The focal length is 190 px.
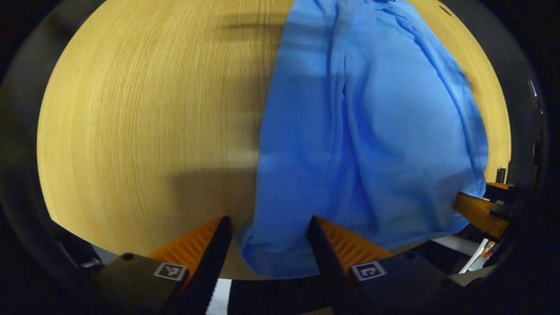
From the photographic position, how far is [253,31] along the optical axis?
0.11 metres

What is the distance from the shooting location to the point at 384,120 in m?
0.12

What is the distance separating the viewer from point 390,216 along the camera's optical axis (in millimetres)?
130

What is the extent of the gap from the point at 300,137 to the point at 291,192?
1.73 inches

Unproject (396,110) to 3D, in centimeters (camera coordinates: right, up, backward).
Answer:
(9.6, 4.1, -12.4)

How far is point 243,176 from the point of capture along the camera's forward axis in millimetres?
126

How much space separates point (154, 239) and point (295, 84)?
193mm

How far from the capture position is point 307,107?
0.12 m

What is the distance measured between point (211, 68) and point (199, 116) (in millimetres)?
43

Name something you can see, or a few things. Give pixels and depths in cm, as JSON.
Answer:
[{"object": "table", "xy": [148, 110], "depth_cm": 11.4}]

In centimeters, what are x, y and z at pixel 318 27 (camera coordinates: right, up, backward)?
(3.4, 12.0, -11.3)

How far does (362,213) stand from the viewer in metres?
0.13

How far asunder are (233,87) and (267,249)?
142 mm

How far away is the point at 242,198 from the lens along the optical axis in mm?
127

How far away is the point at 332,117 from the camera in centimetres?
12.0
